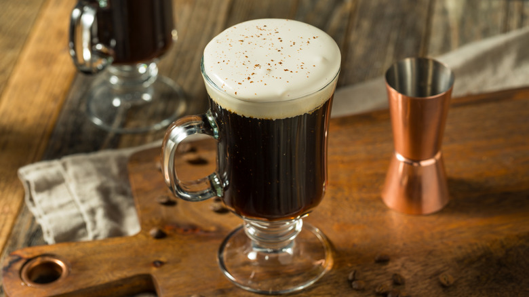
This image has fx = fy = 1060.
[request] The dark coffee liquid @ (272,163) is how far from the camera?
(A) 59.6 centimeters
(B) 112.9 centimeters
[reply] A
[request] How far back from the lens is the glass mug @ (265,149)?
(A) 59.0 centimeters
(B) 115.3 centimeters
[reply] A
[request] Does the whipped cream topping appear deeper in the image than the beige linen napkin @ (82,195)?
(A) Yes
(B) No
[reply] B
[request] What's the depth of the glass mug base @ (276,260) in this frame?
(A) 66.8 centimeters
(B) 148.8 centimeters
(C) 222.0 centimeters
(D) 99.7 centimeters
[reply] A
[request] please estimate depth for the copper jigger
(A) 66.3 centimeters
(B) 30.1 centimeters
(C) 145.9 centimeters
(D) 13.7 centimeters
[reply] A
[request] Has the surface at (311,237) got more than 90 centimeters of space between it and the camera?
(A) No
(B) Yes
[reply] A
